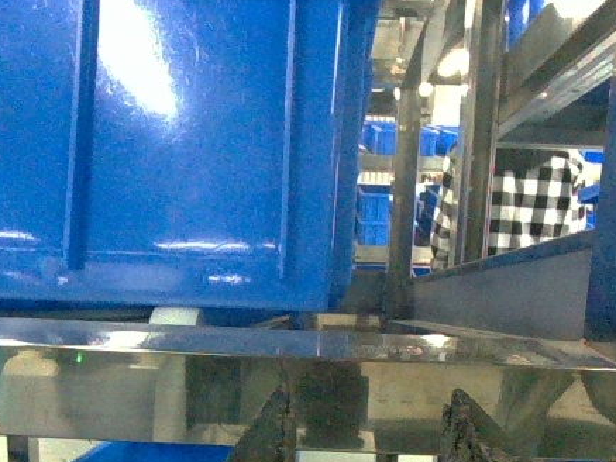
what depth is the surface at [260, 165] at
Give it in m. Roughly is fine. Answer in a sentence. The range from the camera to the surface at [260, 165] is 0.27 m.
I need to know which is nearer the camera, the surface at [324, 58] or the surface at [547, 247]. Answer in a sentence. Of the two, the surface at [324, 58] and the surface at [547, 247], the one nearest the camera is the surface at [324, 58].
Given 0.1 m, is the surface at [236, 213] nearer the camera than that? Nope
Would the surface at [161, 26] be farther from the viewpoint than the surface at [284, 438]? Yep
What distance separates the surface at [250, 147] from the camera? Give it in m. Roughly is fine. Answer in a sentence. The distance from the camera to the surface at [250, 147] is 0.27 m.
